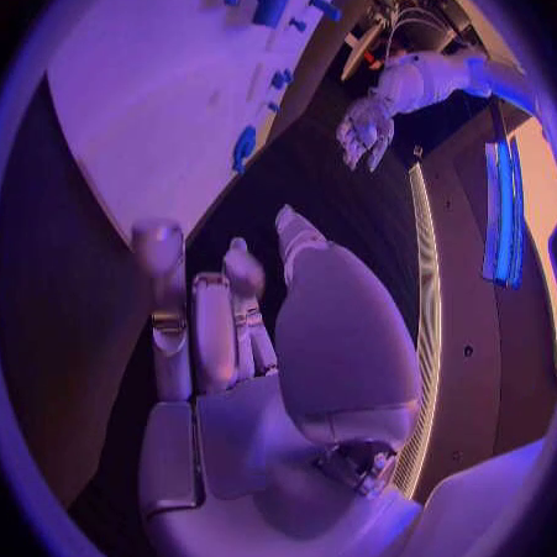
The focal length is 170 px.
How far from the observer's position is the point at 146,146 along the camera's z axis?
3.78 inches

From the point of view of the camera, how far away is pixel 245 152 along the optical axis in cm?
28.1

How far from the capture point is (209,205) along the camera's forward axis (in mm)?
315

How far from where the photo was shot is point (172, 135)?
117mm
